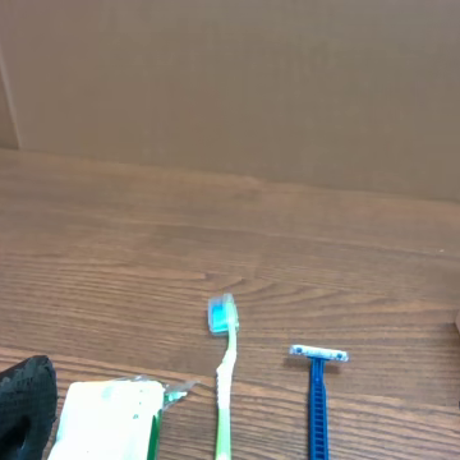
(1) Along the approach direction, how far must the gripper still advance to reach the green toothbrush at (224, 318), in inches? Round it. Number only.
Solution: 8
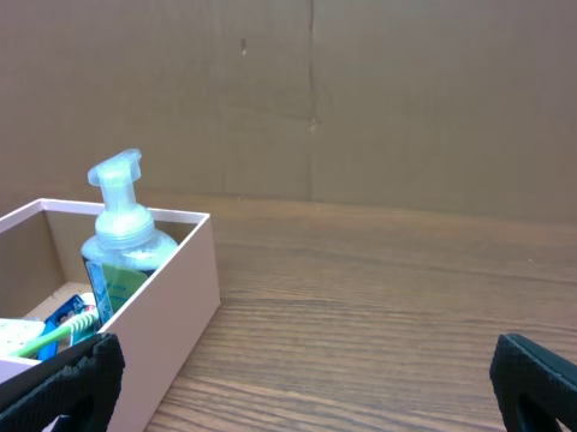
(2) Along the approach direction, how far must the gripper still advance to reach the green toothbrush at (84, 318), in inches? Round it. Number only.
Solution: 7
